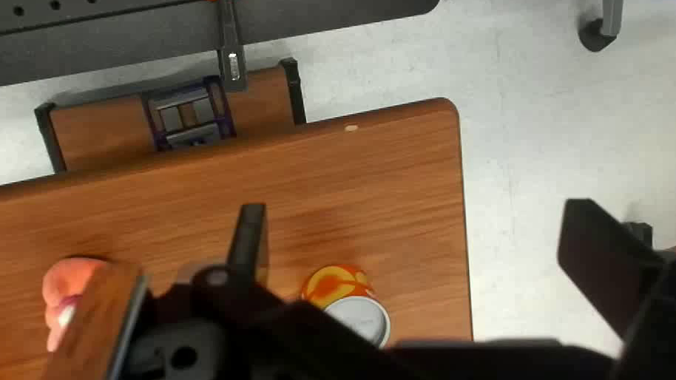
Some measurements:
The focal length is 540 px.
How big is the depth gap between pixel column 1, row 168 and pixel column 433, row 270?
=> 607 millimeters.
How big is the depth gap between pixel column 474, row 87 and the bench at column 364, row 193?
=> 764 millimeters.
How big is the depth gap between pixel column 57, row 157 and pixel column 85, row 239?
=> 638 millimeters.
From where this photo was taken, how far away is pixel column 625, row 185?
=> It's about 1400 millimeters away.
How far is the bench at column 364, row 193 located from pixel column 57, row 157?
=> I'd say 844 millimeters.
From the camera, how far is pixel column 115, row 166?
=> Roughly 418 millimeters from the viewpoint.
